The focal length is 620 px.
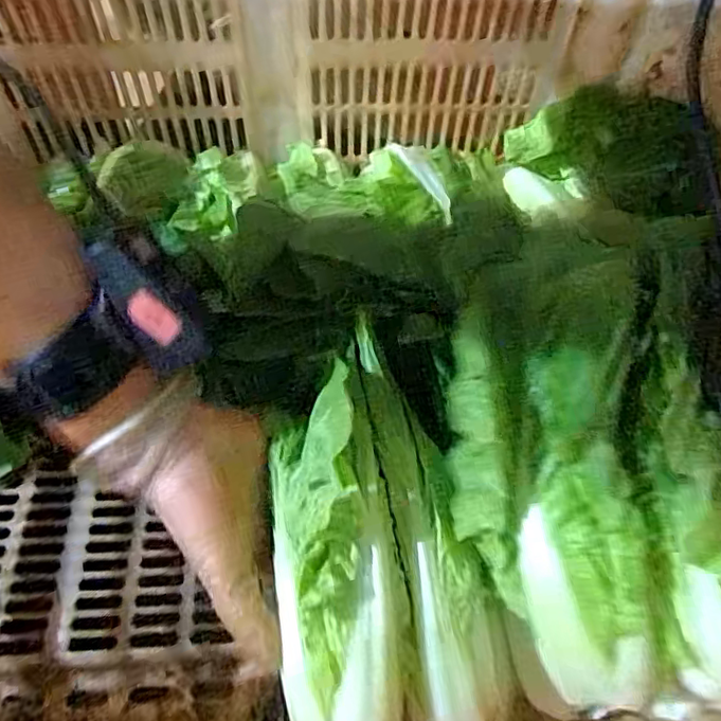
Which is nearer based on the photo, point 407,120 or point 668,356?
point 668,356

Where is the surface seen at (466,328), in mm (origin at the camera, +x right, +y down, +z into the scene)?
(51, -16, 295)

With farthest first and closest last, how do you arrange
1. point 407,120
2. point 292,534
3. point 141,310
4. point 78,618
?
point 407,120
point 78,618
point 292,534
point 141,310

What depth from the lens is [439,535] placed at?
31.7 centimetres

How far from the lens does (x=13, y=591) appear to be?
39.1cm

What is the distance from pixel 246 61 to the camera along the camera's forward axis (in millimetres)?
429

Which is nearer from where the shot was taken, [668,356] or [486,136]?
[668,356]

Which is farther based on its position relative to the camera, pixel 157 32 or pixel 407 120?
pixel 407 120

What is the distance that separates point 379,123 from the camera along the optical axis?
18.89 inches

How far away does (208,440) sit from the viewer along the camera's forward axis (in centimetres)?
31.7

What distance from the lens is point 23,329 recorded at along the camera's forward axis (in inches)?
10.54

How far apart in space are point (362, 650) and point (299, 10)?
385 millimetres

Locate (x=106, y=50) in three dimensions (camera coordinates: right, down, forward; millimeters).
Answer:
(-179, -219, 412)

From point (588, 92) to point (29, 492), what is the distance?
1.592ft

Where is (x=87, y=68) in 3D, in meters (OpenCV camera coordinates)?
(-0.196, -0.210, 0.422)

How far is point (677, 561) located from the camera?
0.296 metres

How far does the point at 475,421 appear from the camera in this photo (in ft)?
0.947

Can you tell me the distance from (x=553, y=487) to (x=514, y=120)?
1.026 ft

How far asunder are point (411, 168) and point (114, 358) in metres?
0.259

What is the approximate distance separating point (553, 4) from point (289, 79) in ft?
0.636

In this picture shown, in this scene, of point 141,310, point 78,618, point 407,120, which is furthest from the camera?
point 407,120

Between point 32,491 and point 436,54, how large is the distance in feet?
1.365

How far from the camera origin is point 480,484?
0.295 meters
